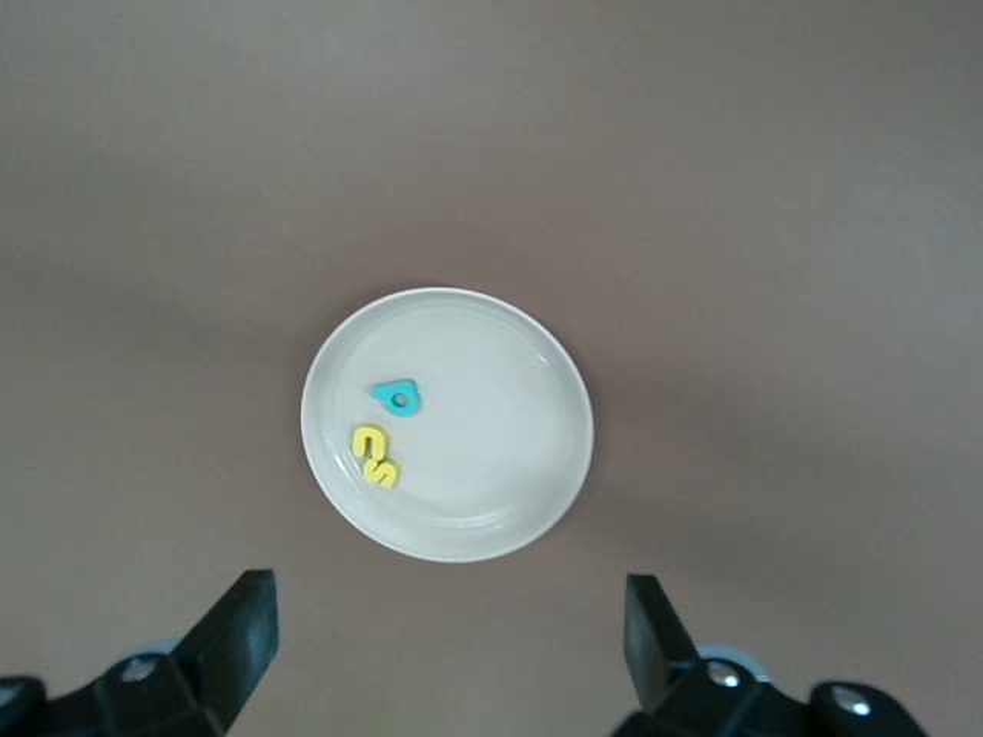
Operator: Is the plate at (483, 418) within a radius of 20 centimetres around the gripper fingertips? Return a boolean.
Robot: False
